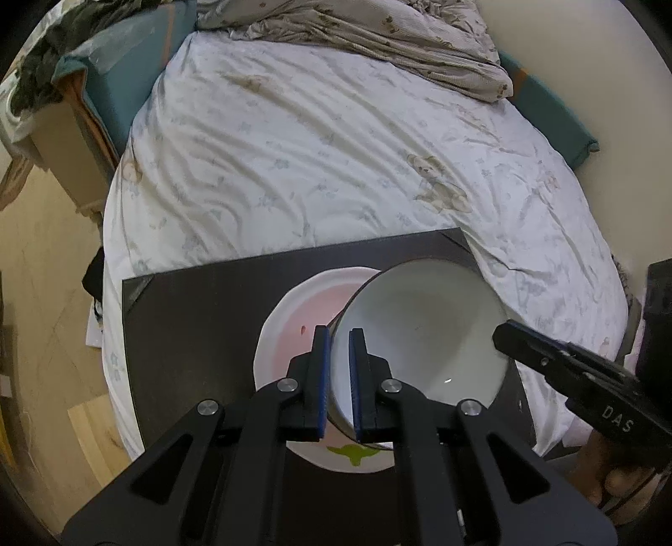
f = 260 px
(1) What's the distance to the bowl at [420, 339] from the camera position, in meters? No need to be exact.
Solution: about 0.15 meters
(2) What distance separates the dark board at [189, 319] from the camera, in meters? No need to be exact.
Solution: about 0.24 meters
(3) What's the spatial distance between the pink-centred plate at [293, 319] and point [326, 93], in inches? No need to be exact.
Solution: about 19 inches
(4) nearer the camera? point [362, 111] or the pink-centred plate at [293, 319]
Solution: the pink-centred plate at [293, 319]
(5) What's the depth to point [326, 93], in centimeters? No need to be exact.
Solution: about 46 centimeters
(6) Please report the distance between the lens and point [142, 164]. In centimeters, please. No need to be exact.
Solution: about 28 centimeters
